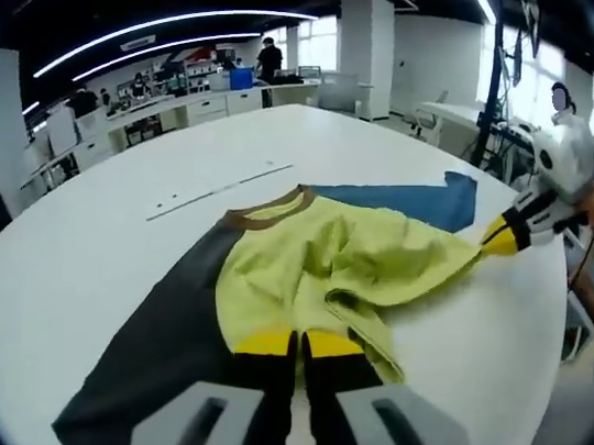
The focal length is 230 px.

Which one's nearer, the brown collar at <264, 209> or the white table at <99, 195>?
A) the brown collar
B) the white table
A
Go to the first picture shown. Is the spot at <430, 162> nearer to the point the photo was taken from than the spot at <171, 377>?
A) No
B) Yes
A
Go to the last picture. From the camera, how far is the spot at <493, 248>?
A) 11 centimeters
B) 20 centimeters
B
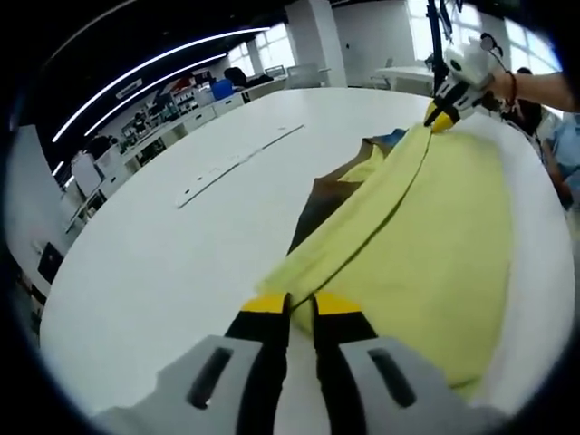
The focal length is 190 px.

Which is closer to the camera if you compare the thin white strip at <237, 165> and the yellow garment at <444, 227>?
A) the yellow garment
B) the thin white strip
A
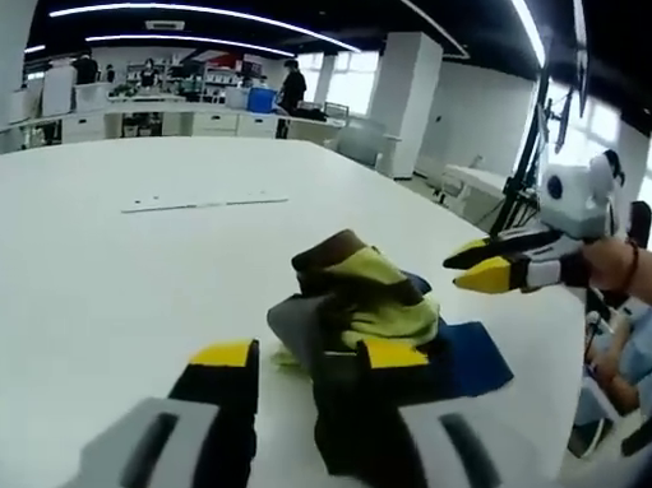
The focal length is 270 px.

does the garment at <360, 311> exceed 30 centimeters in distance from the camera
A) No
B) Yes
A
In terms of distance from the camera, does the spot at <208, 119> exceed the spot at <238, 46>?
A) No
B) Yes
A
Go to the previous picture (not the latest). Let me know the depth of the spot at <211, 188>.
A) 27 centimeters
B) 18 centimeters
A
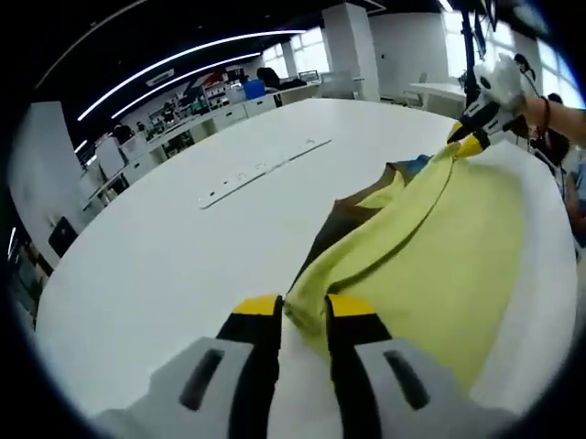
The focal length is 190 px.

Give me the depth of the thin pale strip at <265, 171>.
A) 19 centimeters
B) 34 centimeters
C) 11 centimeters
B
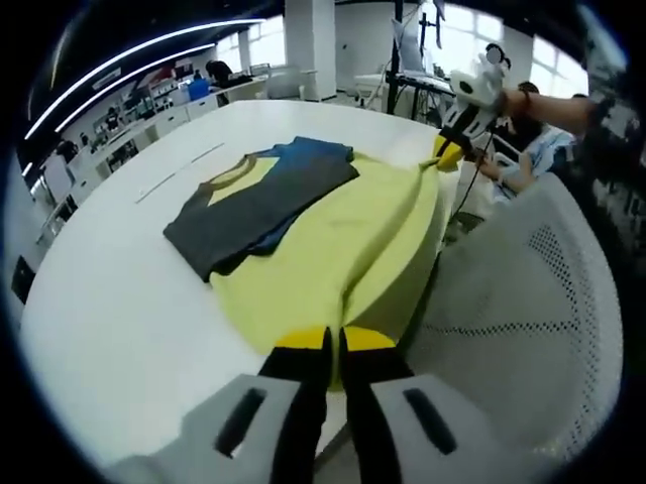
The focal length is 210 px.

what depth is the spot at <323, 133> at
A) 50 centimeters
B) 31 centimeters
A
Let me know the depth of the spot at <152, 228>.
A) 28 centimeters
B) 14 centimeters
A
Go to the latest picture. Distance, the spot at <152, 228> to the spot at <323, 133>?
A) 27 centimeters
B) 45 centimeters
B
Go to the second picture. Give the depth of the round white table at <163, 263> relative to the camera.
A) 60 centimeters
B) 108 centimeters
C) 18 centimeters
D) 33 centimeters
C
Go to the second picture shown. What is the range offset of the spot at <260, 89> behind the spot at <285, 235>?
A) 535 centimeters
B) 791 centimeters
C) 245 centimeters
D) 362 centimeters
C
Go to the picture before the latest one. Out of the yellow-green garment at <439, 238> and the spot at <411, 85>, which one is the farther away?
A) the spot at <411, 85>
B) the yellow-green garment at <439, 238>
A
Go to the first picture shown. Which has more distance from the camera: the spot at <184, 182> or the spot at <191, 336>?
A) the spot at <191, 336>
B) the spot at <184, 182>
B
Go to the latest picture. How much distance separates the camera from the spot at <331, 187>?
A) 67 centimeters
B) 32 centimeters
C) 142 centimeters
B
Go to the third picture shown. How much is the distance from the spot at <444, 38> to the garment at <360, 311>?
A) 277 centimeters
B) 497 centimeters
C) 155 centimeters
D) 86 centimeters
B
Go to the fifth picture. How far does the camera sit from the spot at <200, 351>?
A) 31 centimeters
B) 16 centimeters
B
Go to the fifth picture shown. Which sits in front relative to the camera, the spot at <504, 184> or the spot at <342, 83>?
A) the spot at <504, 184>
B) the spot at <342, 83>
A
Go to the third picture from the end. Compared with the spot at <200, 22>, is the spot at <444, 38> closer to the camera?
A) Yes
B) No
A
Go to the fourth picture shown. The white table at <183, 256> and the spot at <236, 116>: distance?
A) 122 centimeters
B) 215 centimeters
B
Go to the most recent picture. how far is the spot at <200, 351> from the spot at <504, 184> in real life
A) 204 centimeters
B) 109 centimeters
B
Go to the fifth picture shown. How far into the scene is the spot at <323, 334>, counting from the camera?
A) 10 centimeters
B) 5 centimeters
A
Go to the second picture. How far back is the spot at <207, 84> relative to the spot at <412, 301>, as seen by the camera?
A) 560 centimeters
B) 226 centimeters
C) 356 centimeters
C
